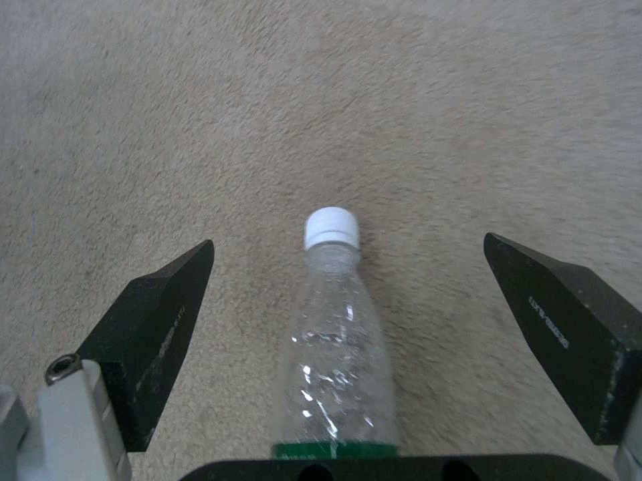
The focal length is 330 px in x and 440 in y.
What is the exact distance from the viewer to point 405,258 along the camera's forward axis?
205 millimetres

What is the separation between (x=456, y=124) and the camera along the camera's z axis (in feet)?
0.745

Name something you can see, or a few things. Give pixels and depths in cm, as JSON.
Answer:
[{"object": "bottle", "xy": [338, 347], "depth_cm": 15.7}, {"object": "carpet", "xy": [267, 100], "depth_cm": 26.0}]

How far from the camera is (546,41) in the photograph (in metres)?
0.234

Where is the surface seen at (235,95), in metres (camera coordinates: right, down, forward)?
(-0.071, -0.088, 0.264)

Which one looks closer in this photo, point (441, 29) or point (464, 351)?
point (464, 351)

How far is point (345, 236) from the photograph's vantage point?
18.9 centimetres

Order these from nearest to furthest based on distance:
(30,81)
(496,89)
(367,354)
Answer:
(367,354) → (496,89) → (30,81)

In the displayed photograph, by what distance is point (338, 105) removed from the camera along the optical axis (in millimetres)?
249

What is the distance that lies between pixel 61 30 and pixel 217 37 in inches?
7.78

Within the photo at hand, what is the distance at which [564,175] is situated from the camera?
203mm

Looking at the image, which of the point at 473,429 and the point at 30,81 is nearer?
the point at 473,429

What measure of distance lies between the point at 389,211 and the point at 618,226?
13.2 cm

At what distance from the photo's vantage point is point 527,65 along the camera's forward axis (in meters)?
0.231

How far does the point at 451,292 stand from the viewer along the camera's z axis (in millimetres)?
194

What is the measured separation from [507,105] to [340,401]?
0.625ft

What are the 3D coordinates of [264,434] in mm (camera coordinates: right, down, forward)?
(-32, 82, 181)

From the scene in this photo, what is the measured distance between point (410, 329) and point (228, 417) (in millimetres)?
111
